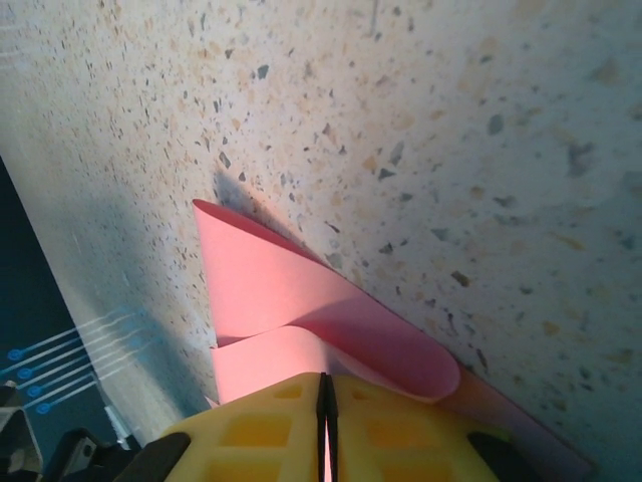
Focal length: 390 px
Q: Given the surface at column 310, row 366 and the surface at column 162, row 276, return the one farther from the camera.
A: surface at column 162, row 276
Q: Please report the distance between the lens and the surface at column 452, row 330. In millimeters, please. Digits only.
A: 63
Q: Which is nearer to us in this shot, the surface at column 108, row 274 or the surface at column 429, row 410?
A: surface at column 429, row 410
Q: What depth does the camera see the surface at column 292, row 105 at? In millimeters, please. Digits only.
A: 73
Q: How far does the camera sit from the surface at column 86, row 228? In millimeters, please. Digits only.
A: 264
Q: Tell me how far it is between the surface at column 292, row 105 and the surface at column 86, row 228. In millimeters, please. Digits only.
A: 246
